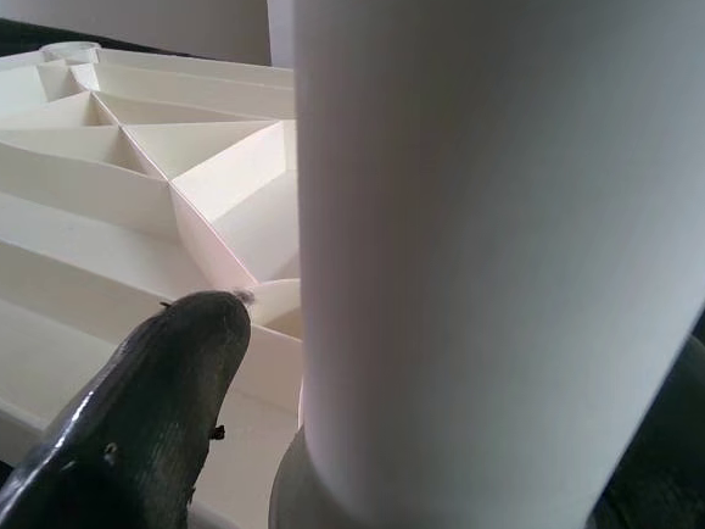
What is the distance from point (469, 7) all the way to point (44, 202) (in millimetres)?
258

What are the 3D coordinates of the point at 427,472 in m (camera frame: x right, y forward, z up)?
(0.008, 0.056, -0.023)

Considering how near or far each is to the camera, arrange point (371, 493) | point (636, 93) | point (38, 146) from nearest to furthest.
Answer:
point (636, 93) → point (371, 493) → point (38, 146)

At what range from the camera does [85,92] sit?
0.983ft

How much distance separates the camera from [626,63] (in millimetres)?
38

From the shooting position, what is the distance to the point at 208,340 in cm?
7.9

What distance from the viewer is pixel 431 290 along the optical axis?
4.9cm

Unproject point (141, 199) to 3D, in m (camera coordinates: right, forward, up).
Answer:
(-0.092, 0.215, 0.029)

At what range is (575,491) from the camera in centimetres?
5.9

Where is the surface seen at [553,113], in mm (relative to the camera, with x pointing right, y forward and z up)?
(16, 40, 12)

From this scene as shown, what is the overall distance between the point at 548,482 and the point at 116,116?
0.321m

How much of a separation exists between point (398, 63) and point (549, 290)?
0.082ft

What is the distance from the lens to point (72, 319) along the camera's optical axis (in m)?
0.174

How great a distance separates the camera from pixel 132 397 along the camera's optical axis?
0.062 metres

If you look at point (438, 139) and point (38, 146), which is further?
point (38, 146)

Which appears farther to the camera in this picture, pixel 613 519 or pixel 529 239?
pixel 613 519

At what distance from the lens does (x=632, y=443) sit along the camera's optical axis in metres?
0.062

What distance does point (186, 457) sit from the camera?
0.227ft

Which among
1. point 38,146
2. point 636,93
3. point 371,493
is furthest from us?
point 38,146

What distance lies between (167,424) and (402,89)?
5.2 cm

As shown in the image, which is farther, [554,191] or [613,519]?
[613,519]

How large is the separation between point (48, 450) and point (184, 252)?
16.1cm
